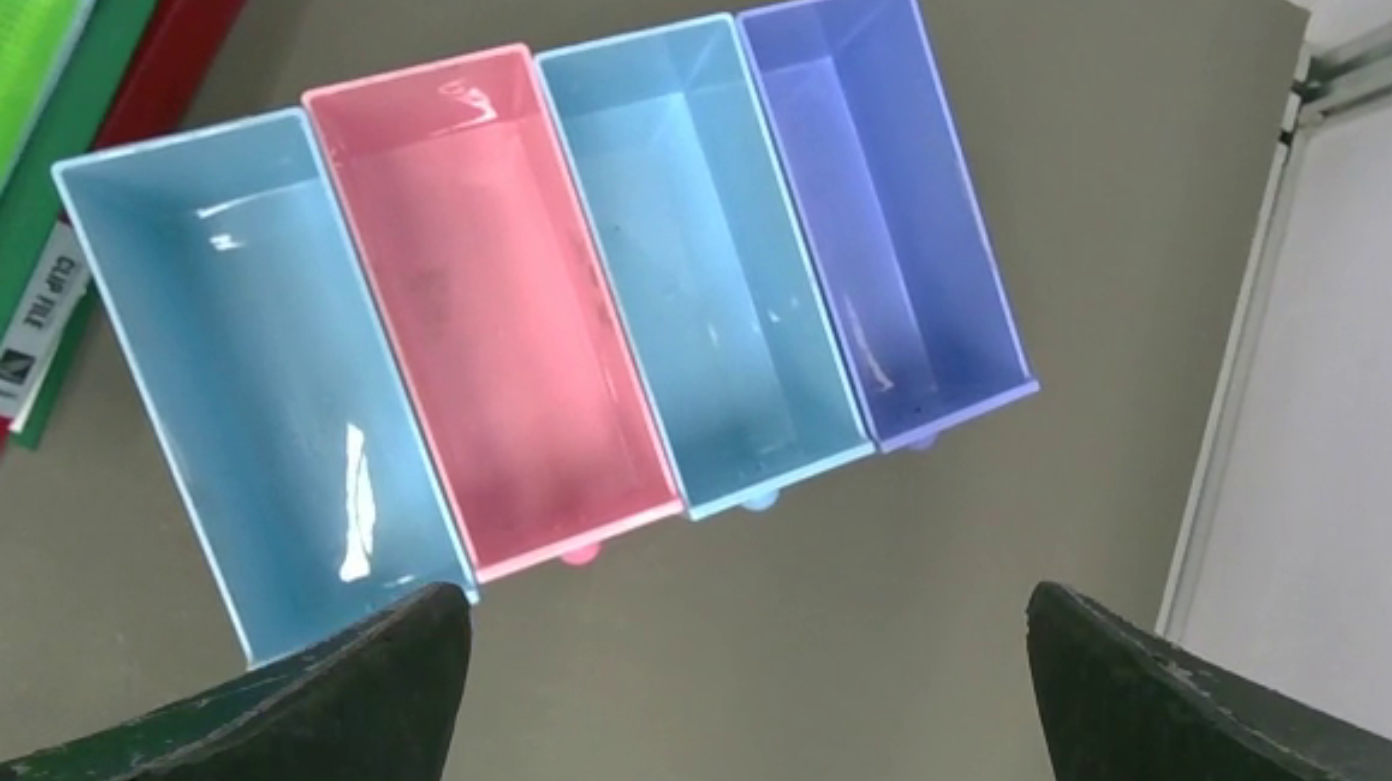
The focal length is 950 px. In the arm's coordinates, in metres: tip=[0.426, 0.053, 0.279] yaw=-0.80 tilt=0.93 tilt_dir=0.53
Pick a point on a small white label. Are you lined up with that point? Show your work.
Small white label: pixel (61, 275)
Where the gripper would land if it went straight down: (592, 543)
Gap right in the picture ≈ -0.179 m
Gap up in the picture ≈ 0.093 m
Picture right, in the arm's axes = (cos(yaw), sin(yaw)) = (cos(-0.80), sin(-0.80)) = (0.697, -0.717)
Picture up, in the arm's axes = (-sin(yaw), cos(yaw)) = (0.717, 0.697)
Move = gap right × picture right + gap up × picture up = -0.179 × (0.697, -0.717) + 0.093 × (0.717, 0.697) = (-0.058, 0.193) m
Target = tip + move = (0.426, 0.053) + (-0.058, 0.193) = (0.368, 0.246) m
Length of the move = √((-0.058)² + 0.193²) = 0.202 m
Lined up (within 0.02 m)? 0.202 ≥ 0.02, so no
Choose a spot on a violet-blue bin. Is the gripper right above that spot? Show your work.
Violet-blue bin: pixel (857, 109)
Where the gripper would land if it went straight down: (592, 543)
Gap right in the picture ≈ 0.122 m
Gap up in the picture ≈ 0.188 m
Picture right, in the arm's axes = (cos(yaw), sin(yaw)) = (cos(-0.80), sin(-0.80)) = (0.697, -0.717)
Picture up, in the arm's axes = (-sin(yaw), cos(yaw)) = (0.717, 0.697)
Move = gap right × picture right + gap up × picture up = 0.122 × (0.697, -0.717) + 0.188 × (0.717, 0.697) = (0.220, 0.044) m
Target = tip + move = (0.426, 0.053) + (0.220, 0.044) = (0.646, 0.097) m
Length of the move = √(0.220² + 0.044²) = 0.224 m
Lined up (within 0.02 m)? 0.224 ≥ 0.02, so no
